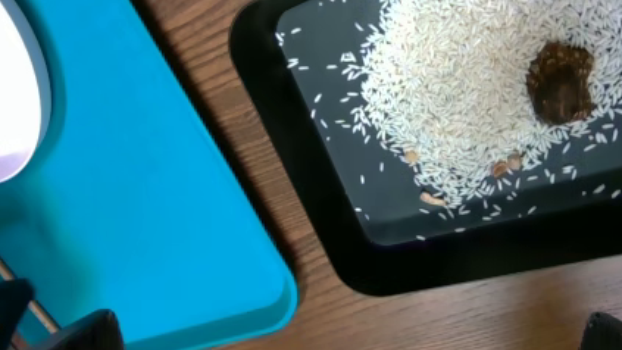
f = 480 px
Is the surface at (413, 13) in excess of 100 millimetres from the lens? True or false?
true
Is the surface at (385, 291) in excess of 770 millimetres from the lens? True or false?
false
For this image, determine the depth of the surface at (193, 137). Use mm.
334 millimetres
distance from camera to the surface at (78, 328)? Use mm.
87 millimetres
From this vantage point, how far off is the surface at (253, 136)? Use mm.
320 millimetres
What's the z-distance of the surface at (230, 81) from the camera? Use mm.
308 millimetres
Distance from camera to the surface at (72, 62): does it exceed 200 millimetres? True or false?
true
